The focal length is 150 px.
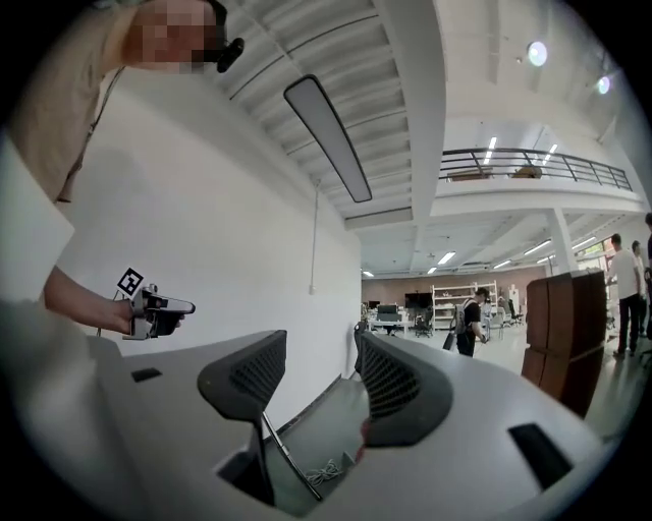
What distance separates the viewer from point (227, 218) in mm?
807

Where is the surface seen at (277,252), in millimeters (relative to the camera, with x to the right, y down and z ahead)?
(-386, -43, 1169)

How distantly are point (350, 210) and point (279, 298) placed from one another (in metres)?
1.805

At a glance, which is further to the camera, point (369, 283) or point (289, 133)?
point (369, 283)

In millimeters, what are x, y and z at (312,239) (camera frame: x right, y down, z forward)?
(-161, -203, 1650)

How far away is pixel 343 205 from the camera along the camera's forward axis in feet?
7.373

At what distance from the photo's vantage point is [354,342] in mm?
2585

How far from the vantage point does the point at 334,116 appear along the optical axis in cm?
69.7

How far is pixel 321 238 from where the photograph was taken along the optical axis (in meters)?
1.838

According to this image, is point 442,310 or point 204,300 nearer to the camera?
point 204,300

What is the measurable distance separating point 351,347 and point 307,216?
229.7 centimetres

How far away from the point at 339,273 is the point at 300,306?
1021mm

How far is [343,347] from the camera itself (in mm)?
2143

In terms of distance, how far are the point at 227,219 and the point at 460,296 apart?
7106mm

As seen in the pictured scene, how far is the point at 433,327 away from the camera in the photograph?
4.875 metres

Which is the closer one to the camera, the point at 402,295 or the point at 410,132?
the point at 410,132

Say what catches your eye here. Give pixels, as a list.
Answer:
- wand [289, 460]

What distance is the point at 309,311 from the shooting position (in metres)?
1.464
